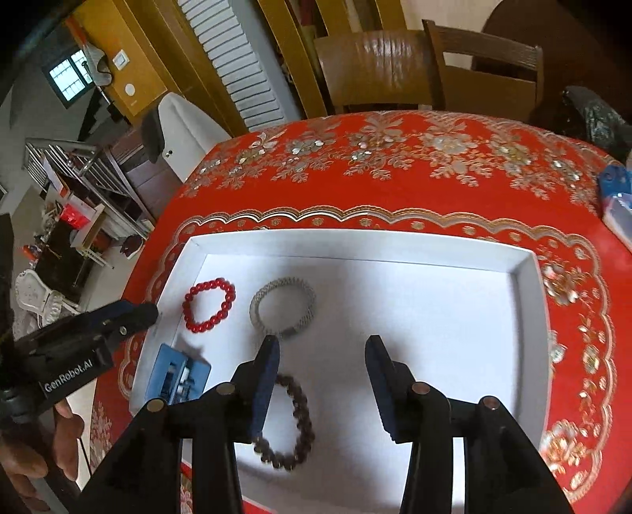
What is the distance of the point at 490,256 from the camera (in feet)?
0.52

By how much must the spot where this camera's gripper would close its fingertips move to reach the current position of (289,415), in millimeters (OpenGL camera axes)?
(-23, -64, -32)

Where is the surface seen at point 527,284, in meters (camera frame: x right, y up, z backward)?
(0.164, -0.003, -0.140)

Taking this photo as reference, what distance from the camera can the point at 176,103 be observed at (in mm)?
484

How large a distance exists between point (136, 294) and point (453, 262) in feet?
1.31

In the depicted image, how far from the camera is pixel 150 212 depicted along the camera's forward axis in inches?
31.53

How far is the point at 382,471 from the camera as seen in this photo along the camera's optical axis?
0.13 meters

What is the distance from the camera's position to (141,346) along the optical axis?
0.24 metres

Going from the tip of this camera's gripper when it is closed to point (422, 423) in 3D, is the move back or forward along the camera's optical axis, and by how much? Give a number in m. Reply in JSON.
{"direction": "back", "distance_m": 0.070}

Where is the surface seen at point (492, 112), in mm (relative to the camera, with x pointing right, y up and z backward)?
(516, 500, -452)

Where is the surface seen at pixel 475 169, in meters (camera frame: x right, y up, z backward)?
(0.189, 0.134, -0.227)

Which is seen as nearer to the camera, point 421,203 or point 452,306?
point 452,306

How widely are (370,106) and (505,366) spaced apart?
2.700 feet

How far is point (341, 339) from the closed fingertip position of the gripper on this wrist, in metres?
0.06

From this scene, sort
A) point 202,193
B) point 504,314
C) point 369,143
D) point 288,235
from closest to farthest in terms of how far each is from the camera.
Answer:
1. point 504,314
2. point 288,235
3. point 369,143
4. point 202,193

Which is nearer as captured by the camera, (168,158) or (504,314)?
(504,314)

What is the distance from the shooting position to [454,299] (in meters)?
0.17

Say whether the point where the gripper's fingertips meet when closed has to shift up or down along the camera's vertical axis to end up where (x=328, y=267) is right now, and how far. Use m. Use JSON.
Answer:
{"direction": "up", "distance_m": 0.048}

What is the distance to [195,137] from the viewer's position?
57.5cm

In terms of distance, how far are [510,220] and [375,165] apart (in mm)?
170

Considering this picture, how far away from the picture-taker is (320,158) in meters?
0.30

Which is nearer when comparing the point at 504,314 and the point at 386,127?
the point at 504,314

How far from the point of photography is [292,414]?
16.1 cm

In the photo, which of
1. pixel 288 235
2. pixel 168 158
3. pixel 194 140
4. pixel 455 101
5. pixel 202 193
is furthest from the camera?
pixel 168 158

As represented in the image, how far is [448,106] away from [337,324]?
70.7 centimetres

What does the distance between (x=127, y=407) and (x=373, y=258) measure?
1.105ft

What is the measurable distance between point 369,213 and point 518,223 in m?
0.16
